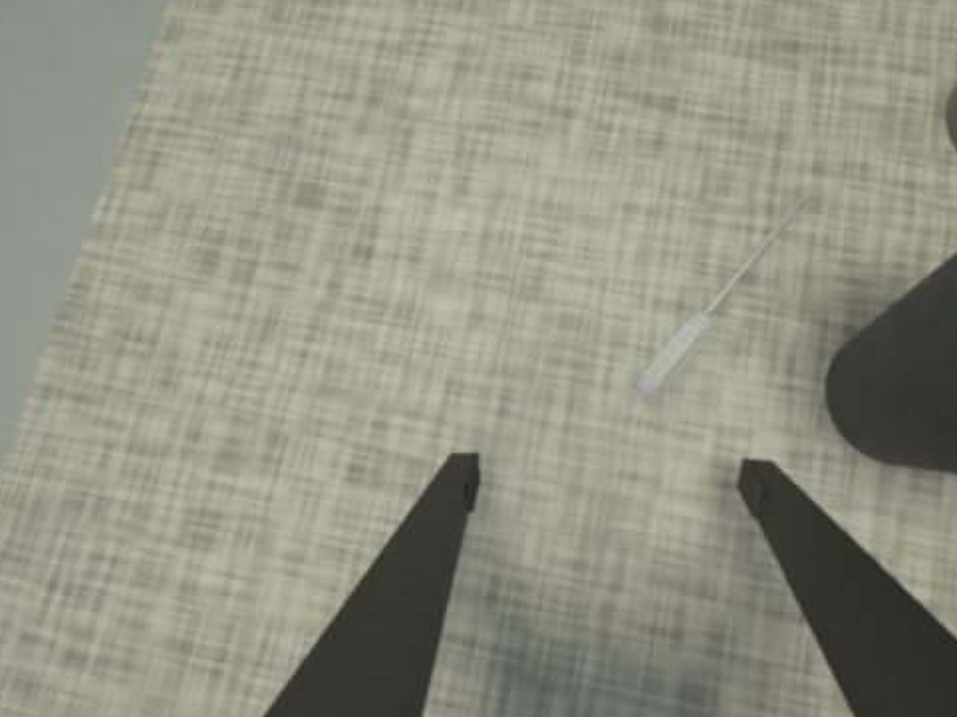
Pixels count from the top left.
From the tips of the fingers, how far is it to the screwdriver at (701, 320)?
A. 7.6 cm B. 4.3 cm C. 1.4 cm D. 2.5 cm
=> A
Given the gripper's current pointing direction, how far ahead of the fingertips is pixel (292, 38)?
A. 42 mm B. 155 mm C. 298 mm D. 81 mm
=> B
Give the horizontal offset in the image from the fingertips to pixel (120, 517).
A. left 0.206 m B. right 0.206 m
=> A
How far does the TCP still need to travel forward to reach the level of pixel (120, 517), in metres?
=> 0.024 m
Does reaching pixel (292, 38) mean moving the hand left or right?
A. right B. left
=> B
